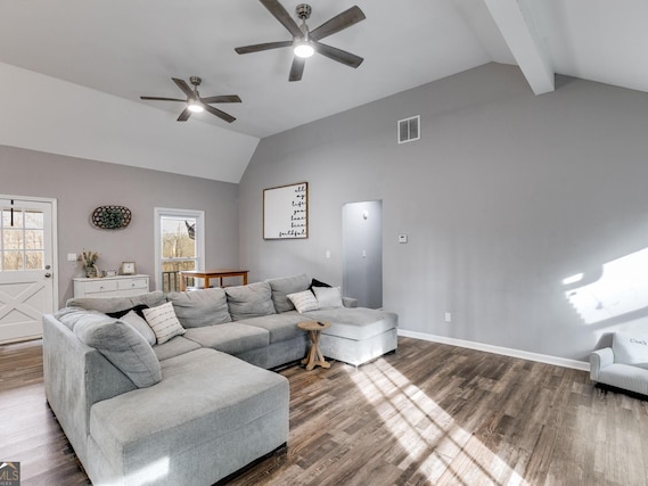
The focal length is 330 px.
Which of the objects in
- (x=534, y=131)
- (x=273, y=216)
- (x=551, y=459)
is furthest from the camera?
(x=273, y=216)

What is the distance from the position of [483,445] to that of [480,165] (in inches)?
127

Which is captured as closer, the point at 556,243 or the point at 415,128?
the point at 556,243

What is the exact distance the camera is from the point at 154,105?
201 inches

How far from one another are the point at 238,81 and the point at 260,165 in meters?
2.73

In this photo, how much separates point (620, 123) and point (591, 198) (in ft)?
2.53

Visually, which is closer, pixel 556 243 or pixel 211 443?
pixel 211 443

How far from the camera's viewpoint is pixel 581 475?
2.00 metres

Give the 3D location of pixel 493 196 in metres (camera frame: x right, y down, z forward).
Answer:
(2.10, -0.58, 4.19)

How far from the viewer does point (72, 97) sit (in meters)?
4.46

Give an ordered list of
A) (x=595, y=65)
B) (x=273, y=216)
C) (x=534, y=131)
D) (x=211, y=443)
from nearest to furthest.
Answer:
(x=211, y=443) → (x=595, y=65) → (x=534, y=131) → (x=273, y=216)

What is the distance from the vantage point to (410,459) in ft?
6.96

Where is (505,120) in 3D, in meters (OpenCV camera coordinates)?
(2.19, -1.49, 4.10)

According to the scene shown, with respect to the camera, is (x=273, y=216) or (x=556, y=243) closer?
(x=556, y=243)

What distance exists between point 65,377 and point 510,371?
3992 mm

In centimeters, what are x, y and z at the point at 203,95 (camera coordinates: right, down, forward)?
(-175, -214, 471)

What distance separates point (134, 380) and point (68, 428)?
2.24ft

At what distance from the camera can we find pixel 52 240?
494 centimetres

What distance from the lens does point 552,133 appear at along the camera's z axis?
3.80 metres

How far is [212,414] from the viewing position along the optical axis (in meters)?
1.77

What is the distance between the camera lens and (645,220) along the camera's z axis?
3.34 metres

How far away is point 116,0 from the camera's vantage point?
2.83m

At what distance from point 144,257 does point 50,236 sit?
1434mm
